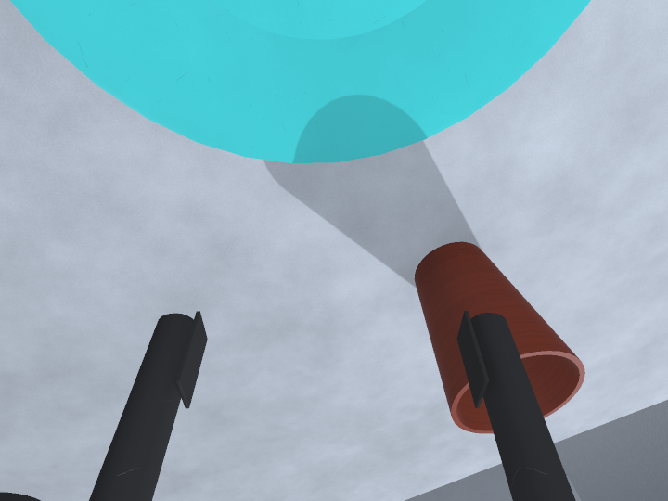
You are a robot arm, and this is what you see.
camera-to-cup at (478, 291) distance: 27 cm
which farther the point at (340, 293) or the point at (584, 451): the point at (584, 451)
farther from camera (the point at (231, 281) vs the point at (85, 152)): the point at (231, 281)
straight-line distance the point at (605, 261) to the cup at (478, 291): 14 cm
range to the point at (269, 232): 28 cm
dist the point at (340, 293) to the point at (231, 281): 8 cm
